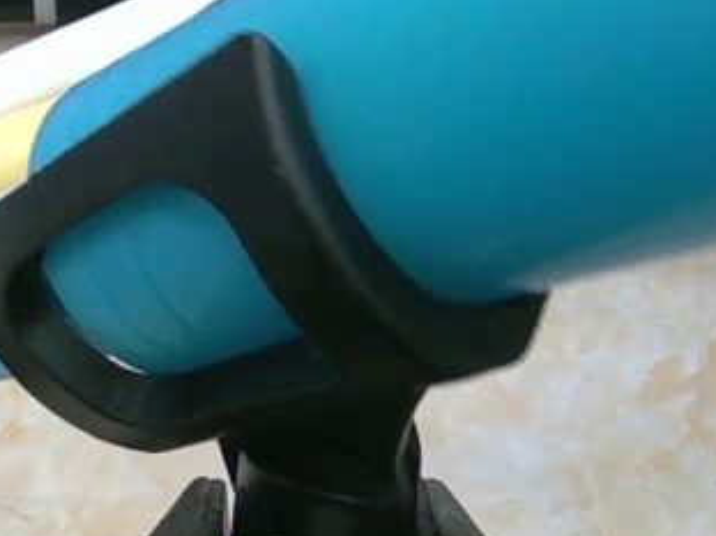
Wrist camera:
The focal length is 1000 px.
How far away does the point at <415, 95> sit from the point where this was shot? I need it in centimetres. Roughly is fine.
8 centimetres.
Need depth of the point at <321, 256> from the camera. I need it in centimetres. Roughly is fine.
8 centimetres.
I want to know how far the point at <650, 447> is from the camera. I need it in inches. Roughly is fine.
13 inches.
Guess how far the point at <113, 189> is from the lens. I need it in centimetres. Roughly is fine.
9 centimetres.
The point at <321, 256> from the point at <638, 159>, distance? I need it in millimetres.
25 millimetres.
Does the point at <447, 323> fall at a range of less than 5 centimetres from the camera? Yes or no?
No.
